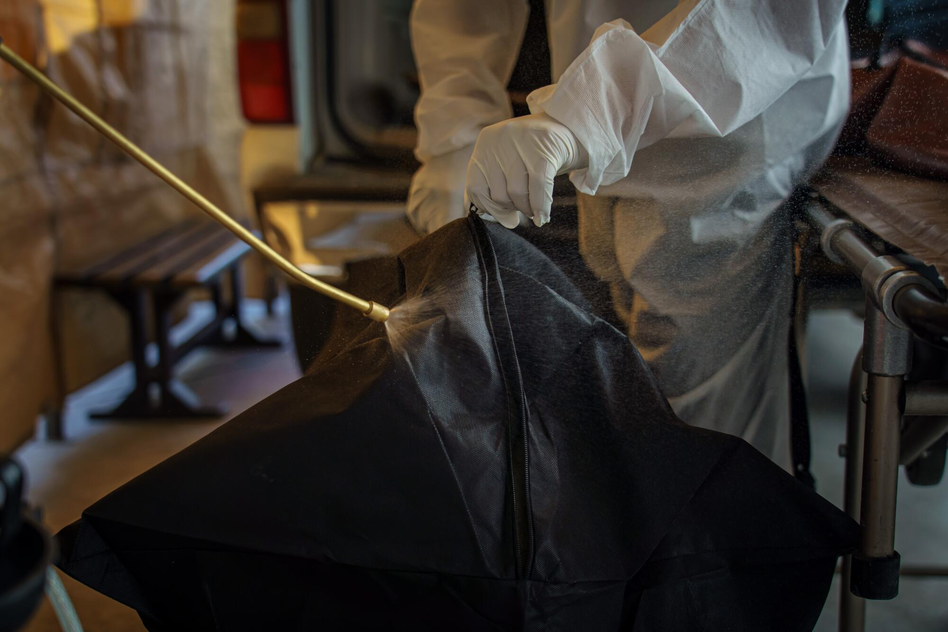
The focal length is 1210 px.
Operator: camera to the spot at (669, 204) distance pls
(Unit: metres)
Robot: 1.56
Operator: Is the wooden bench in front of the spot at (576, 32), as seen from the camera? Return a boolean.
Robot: False
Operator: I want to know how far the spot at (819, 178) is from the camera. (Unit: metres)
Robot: 1.55
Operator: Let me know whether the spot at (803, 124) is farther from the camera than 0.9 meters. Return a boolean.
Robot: True
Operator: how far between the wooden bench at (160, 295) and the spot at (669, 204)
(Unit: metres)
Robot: 1.38
